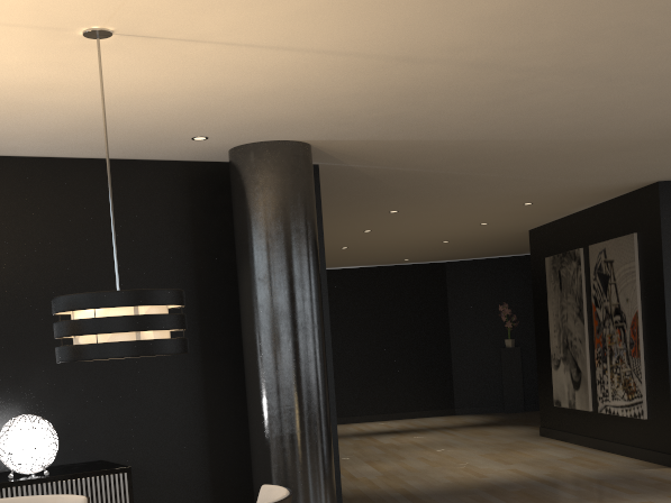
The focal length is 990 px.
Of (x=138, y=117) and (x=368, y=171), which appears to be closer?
(x=138, y=117)

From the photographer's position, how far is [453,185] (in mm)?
8984

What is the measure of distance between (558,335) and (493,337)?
5.25m

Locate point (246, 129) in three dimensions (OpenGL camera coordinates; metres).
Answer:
(-0.54, 0.72, -6.11)

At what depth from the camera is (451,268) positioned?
58.2ft

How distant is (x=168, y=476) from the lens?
257 inches

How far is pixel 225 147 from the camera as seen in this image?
658cm

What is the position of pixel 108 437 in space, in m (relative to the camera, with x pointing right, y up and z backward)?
(-1.49, -1.21, -6.37)

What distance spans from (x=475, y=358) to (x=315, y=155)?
11075 millimetres

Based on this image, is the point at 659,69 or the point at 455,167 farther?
the point at 455,167

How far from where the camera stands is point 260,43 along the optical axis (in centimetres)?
446

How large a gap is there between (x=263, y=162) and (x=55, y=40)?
7.83 feet

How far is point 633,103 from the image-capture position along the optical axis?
20.5ft

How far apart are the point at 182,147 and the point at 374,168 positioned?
73.0 inches

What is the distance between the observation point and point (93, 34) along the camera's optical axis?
13.6 ft

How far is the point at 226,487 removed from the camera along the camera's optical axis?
6732 millimetres

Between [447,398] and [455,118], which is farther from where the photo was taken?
[447,398]

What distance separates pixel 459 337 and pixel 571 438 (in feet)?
18.8

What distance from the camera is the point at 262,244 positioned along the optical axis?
6424 mm

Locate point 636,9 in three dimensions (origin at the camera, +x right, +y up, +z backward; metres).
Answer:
(1.27, 1.01, -4.44)

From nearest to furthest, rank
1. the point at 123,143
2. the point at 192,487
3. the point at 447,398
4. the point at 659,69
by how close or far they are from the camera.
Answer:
the point at 659,69 < the point at 123,143 < the point at 192,487 < the point at 447,398

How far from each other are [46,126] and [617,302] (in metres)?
6.82

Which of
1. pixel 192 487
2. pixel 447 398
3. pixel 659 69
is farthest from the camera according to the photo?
pixel 447 398
